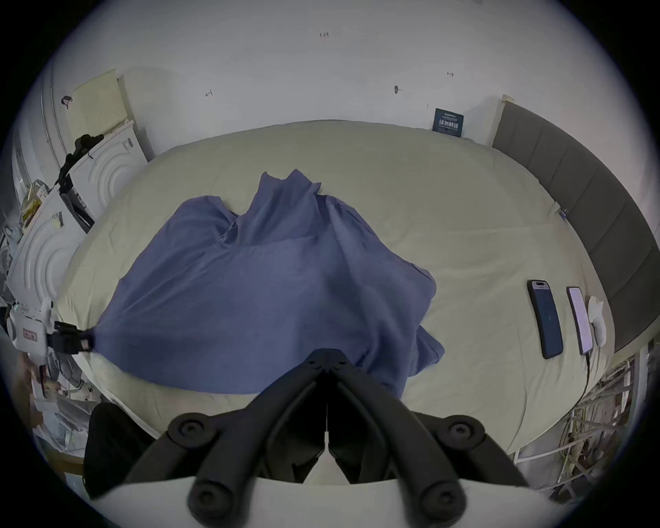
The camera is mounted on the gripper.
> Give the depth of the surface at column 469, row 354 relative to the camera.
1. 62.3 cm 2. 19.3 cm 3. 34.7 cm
2
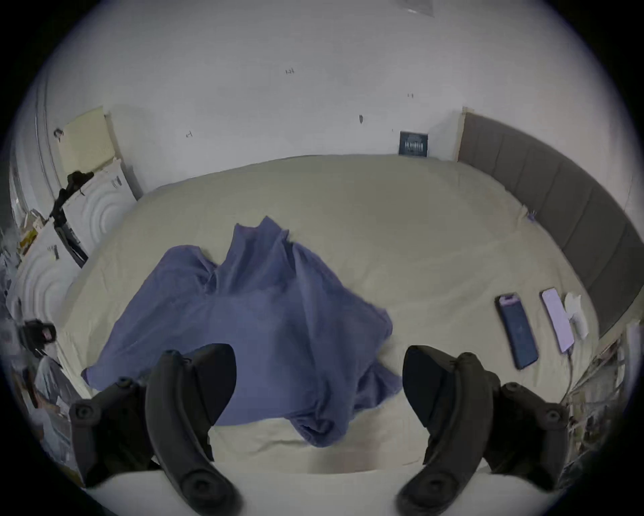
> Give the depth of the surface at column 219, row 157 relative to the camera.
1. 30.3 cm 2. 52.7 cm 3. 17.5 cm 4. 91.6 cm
4
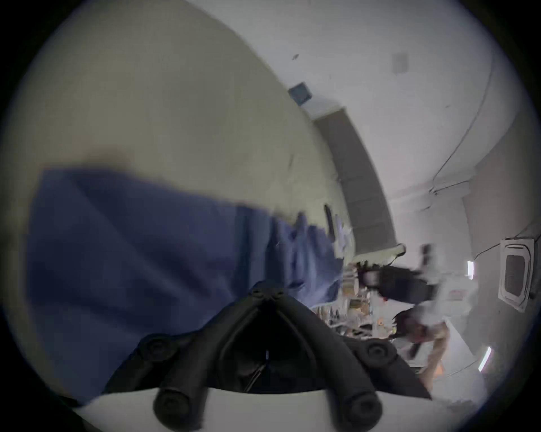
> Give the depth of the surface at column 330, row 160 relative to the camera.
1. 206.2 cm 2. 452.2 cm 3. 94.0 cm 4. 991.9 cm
3
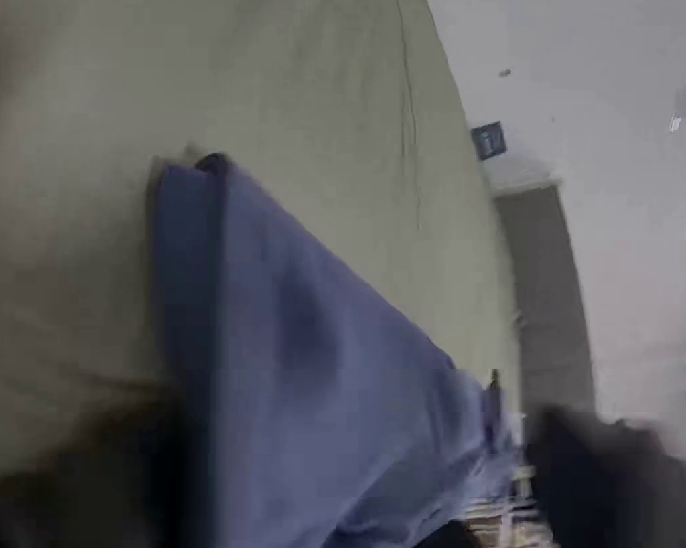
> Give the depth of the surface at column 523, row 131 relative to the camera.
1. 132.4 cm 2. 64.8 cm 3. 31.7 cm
1
